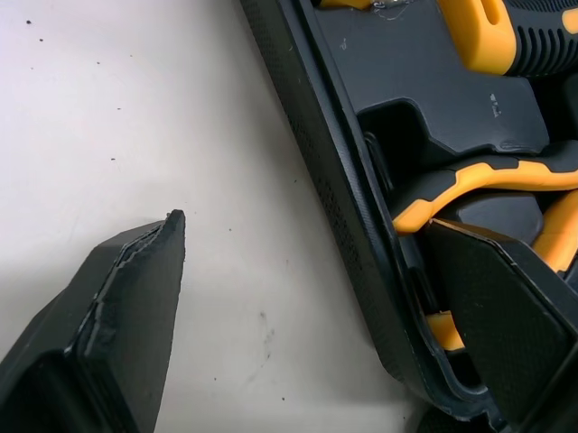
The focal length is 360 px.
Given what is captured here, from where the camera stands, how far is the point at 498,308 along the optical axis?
7.1 cm

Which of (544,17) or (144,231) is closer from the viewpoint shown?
(144,231)

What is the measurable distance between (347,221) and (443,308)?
1.38 inches

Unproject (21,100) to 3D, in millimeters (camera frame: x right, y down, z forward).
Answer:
(-69, -29, 92)

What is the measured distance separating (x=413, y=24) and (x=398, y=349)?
9.2 centimetres

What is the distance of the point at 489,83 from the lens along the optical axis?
0.109 meters

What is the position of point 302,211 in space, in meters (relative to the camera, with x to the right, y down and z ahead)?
(0.004, -0.001, 0.108)

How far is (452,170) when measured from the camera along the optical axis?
9.9 centimetres

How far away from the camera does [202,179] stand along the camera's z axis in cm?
10.1

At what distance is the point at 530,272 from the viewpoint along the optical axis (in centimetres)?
6.5

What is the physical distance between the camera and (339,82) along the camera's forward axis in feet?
0.291

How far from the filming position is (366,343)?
0.110 metres

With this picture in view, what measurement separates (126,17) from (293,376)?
0.113 metres

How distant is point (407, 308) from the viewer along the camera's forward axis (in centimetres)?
8.8

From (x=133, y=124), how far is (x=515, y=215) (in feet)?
0.374

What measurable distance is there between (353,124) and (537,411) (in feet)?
0.226

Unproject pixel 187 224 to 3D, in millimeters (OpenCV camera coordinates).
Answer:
(-28, 3, 99)

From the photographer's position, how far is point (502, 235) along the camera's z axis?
0.252ft

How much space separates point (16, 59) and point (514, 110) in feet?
0.467
